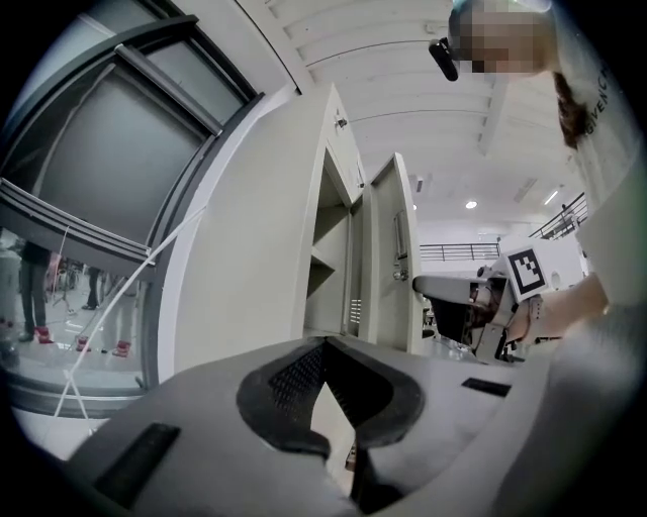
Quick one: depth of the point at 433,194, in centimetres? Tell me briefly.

Along the camera's viewing axis, the point at 433,194 is 487.5 cm out.

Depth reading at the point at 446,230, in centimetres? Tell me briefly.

Along the camera's viewing axis, the point at 446,230 is 584.5 cm out.

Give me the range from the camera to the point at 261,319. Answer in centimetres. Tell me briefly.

From the viewpoint of this photo, the point at 261,319 is 19.8 cm away.

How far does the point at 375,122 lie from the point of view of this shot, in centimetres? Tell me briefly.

The point at 375,122 has a depth from the camera of 135.4 cm.

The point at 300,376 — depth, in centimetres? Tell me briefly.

Along the camera's viewing axis, the point at 300,376 is 7.4 cm out.

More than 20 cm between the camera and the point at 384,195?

yep

